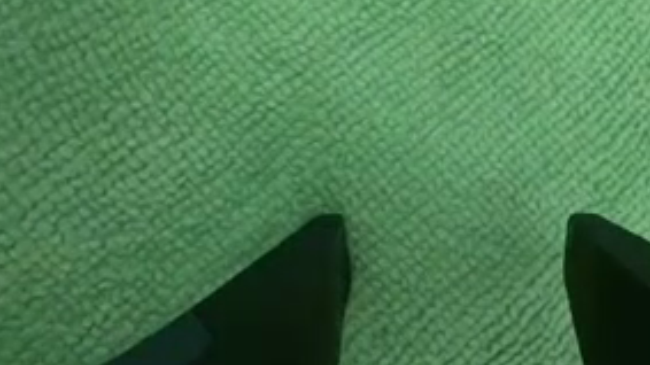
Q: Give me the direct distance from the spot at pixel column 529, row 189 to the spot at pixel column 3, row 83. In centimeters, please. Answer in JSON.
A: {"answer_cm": 8.0}
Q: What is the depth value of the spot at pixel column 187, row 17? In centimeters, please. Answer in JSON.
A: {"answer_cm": 11.3}
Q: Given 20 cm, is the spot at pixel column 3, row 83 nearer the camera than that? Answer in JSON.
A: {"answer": true}
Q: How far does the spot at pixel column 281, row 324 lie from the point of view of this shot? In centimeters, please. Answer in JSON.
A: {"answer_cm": 7.4}
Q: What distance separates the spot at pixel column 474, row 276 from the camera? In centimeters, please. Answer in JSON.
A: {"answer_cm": 11.6}
